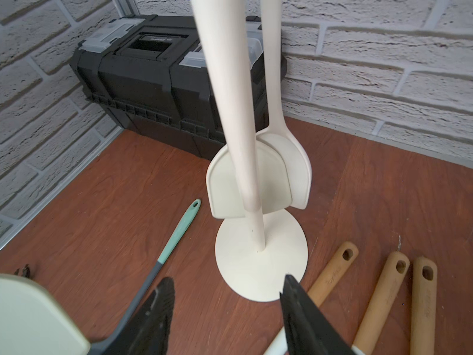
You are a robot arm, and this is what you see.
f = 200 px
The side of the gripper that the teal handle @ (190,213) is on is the left.
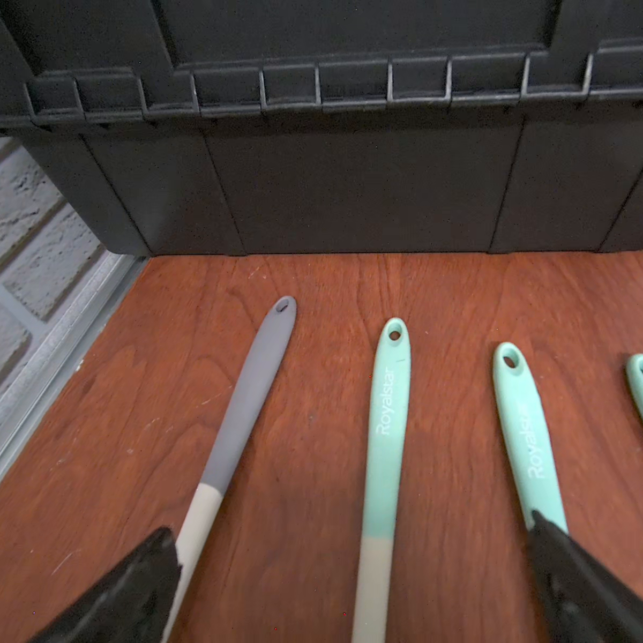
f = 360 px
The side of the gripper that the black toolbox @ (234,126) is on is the left.
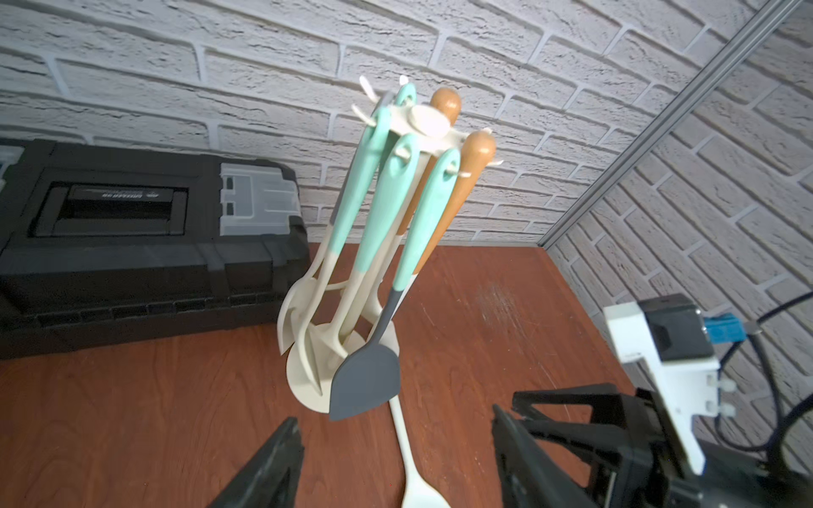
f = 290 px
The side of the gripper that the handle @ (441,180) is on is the right.
